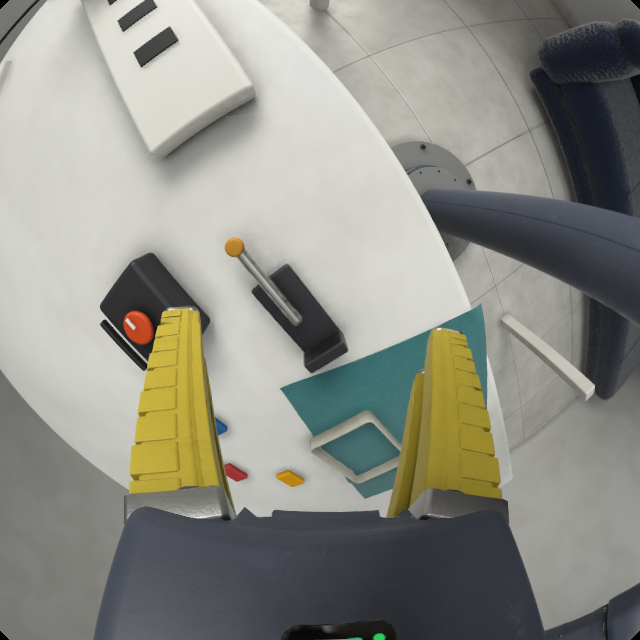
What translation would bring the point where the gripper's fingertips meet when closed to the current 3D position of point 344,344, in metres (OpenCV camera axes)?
(0.033, 0.014, 0.187)

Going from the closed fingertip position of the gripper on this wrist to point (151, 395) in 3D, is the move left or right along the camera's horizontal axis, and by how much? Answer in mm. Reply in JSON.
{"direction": "left", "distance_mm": 50}

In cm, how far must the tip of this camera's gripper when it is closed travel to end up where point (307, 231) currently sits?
20.5

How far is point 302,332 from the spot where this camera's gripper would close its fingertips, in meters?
0.21

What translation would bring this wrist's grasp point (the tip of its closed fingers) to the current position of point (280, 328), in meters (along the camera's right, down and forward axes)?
(-0.051, -0.005, 0.218)

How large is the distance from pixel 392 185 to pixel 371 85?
87.2 cm

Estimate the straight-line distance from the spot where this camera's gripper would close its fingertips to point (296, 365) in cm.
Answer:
25.4

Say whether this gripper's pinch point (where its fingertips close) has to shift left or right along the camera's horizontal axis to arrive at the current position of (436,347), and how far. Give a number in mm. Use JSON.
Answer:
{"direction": "right", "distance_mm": 58}

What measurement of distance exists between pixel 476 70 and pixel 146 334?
1502 mm

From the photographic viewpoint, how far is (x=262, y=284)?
29.8cm

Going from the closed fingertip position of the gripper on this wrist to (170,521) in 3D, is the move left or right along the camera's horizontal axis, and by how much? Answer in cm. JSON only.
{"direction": "left", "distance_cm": 2.7}

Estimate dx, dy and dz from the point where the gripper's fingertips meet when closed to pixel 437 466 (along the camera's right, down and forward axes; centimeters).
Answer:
(3.5, 2.4, -8.4)

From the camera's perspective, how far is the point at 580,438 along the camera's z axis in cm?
143.9

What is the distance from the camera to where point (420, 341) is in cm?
38.9

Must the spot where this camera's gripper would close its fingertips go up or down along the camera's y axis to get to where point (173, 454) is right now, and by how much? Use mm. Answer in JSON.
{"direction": "down", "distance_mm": 17}

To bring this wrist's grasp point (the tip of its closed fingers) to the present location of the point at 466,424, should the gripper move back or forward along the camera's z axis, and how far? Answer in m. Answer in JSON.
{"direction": "back", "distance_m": 0.071}

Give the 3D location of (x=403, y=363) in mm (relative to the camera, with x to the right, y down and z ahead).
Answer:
(131, 68, 405)

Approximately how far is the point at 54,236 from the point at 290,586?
20.24 inches

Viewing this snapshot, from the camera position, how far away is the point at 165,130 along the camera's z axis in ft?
0.69

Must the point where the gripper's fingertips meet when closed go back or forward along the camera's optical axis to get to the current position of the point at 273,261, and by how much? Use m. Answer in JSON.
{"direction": "forward", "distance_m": 0.177}
